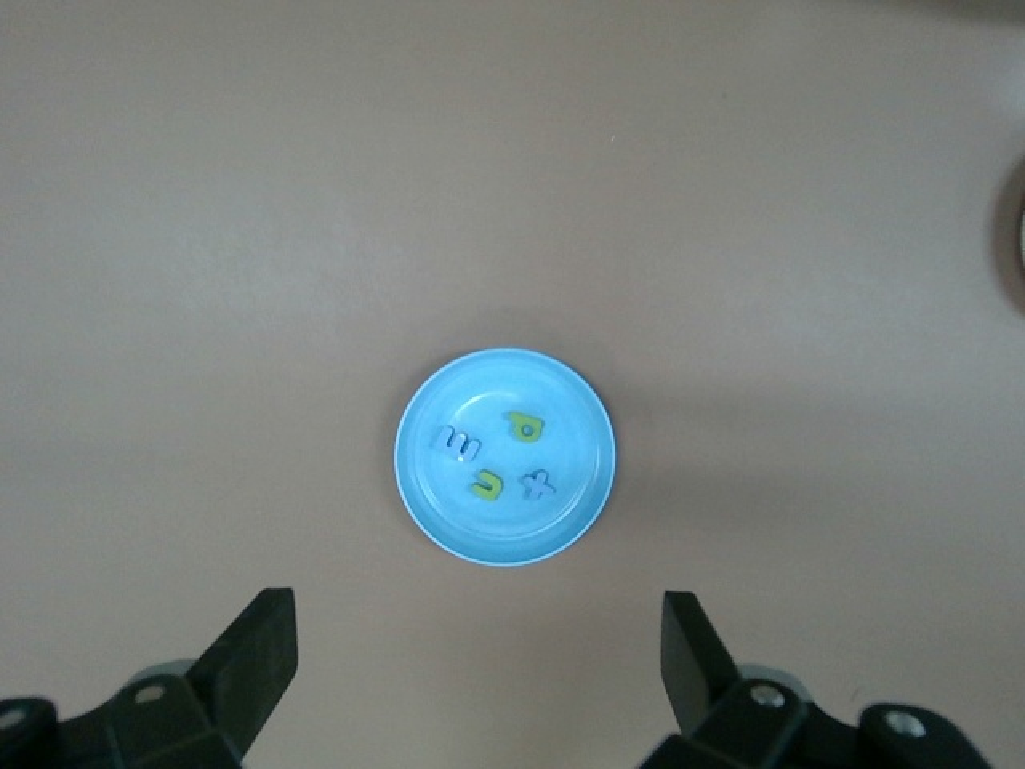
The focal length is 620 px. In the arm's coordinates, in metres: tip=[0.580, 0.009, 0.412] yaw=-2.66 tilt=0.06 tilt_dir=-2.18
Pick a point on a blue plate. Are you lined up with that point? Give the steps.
Blue plate: pixel (503, 441)
Going straight down, the gripper lands at: (485, 431)
Offset right in the picture ≈ 0.017 m
Offset up in the picture ≈ -0.010 m
Picture right, in the arm's axes = (cos(yaw), sin(yaw)) = (cos(-2.66), sin(-2.66)) = (-0.886, -0.463)
Picture up, in the arm's axes = (-sin(yaw), cos(yaw)) = (0.463, -0.886)
Move = offset right × picture right + offset up × picture up = 0.017 × (-0.886, -0.463) + (-0.010) × (0.463, -0.886) = (-0.020, 0.001) m
New position = tip + move = (0.580, 0.009) + (-0.020, 0.001) = (0.560, 0.010) m
Length of the move = √((-0.020)² + 0.001²) = 0.02002 m
Lined up (within 0.02 m)? 0.02002 ≥ 0.02, so no
